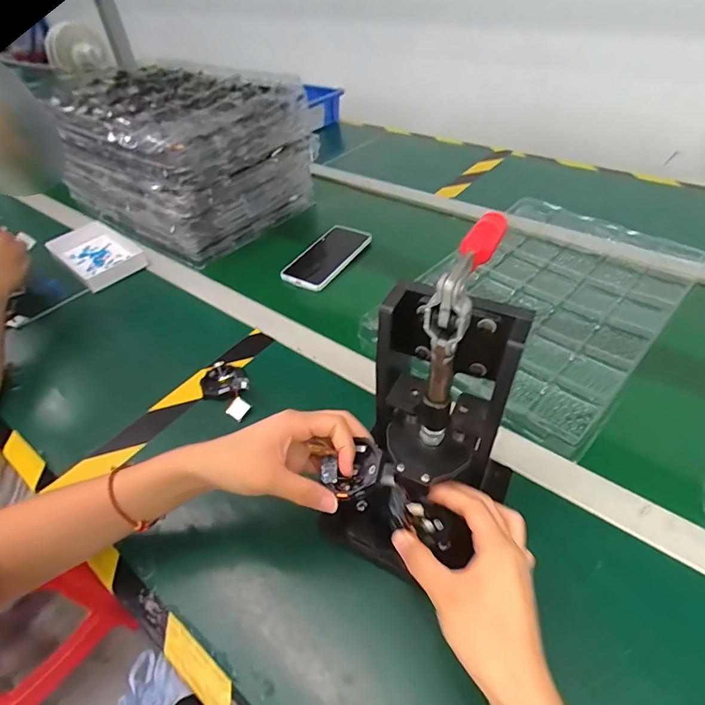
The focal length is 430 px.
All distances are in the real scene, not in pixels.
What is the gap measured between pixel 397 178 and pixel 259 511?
989 mm

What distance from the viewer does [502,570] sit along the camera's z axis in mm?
262

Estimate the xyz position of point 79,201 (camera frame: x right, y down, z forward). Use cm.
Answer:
(-54.2, -30.1, 85.0)

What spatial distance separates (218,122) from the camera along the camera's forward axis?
2.245 ft

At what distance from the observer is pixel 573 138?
1.753m

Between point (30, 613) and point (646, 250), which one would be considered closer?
point (646, 250)

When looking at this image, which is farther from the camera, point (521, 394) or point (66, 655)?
point (66, 655)

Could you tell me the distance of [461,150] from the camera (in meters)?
1.133

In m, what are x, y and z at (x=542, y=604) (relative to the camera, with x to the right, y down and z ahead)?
(0.144, 0.191, 0.325)

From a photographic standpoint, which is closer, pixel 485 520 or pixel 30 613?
pixel 485 520

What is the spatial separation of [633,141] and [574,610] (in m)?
1.857

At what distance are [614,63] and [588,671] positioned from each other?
1874 mm

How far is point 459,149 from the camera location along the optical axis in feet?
3.705

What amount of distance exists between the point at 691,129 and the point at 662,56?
0.268 meters

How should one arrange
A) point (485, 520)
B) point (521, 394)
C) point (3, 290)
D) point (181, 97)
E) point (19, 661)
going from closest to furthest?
point (485, 520) < point (521, 394) < point (3, 290) < point (181, 97) < point (19, 661)

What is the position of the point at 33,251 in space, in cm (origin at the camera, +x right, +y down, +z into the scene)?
(-48.8, -15.4, 65.5)

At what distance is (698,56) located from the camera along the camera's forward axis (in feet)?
4.407

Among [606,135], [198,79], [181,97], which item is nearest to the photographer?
[181,97]

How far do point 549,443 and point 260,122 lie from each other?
0.668 m

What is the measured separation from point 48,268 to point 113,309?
12.0cm

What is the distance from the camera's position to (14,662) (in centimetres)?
99.3

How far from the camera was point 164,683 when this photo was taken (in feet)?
1.576

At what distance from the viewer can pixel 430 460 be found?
356 millimetres
